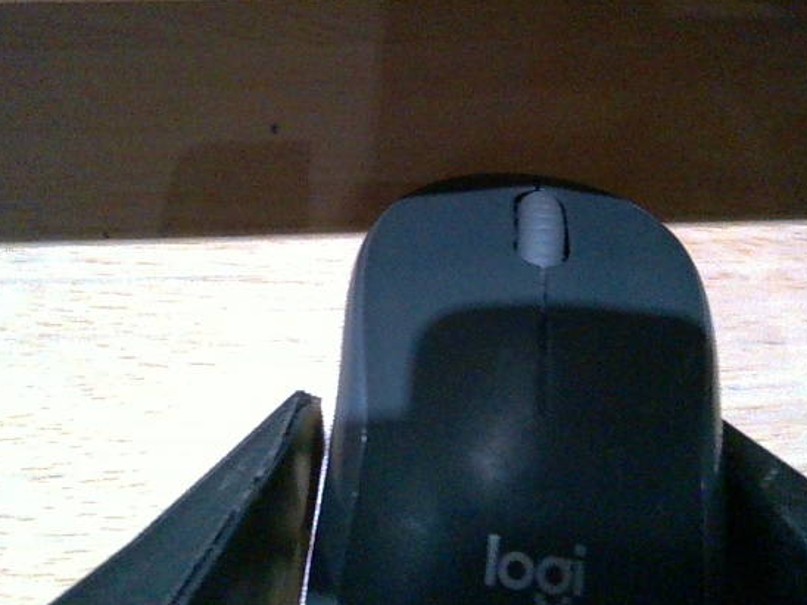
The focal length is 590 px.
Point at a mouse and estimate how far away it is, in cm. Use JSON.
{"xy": [533, 411], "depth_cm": 8.0}
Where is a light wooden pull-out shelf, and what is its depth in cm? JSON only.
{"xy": [130, 340], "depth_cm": 11.1}
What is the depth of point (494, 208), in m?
0.10
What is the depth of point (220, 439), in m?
0.10
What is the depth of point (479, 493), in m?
0.08
